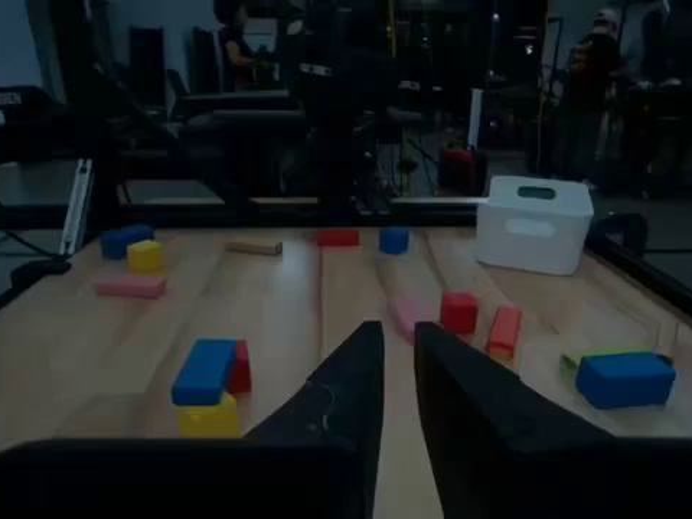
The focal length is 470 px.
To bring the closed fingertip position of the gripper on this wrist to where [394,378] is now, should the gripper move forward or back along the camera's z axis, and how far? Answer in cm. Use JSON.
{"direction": "forward", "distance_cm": 27.2}

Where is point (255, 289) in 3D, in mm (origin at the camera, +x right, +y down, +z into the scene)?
(-102, 34, 534)

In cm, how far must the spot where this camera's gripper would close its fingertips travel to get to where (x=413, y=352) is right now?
31.6

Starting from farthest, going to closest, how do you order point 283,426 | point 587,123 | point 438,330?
point 587,123 → point 438,330 → point 283,426

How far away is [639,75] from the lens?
416.4 cm

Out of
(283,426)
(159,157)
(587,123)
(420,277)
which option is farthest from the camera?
(587,123)

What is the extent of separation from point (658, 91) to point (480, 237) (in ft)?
15.116

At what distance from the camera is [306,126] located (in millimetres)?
704

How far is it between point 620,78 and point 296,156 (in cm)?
431.6

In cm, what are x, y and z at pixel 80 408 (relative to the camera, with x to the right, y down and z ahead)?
(-19.4, 10.9, 34.4)

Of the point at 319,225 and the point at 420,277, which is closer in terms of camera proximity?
the point at 420,277

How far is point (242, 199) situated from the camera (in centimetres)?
74.2

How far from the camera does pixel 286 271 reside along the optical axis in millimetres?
579

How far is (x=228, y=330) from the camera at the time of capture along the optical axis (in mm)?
448

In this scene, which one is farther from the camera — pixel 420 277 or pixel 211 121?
pixel 211 121

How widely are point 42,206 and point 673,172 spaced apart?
5.129 meters

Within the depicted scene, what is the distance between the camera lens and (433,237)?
70.6cm

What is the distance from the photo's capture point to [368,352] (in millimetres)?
87

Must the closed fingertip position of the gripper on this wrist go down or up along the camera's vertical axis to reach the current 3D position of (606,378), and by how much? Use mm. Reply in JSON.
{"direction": "down", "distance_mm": 68}

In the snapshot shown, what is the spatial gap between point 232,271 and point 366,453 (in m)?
0.530

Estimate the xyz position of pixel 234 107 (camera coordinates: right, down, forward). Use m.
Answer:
(-0.250, -0.342, 1.059)

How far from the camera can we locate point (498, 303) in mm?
504

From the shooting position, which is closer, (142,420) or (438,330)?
(438,330)

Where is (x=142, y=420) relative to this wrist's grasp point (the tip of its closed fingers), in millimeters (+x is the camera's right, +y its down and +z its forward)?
(-157, 95, 224)

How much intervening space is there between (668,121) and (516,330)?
16.331 ft

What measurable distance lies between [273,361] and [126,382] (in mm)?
116

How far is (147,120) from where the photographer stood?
71.4cm
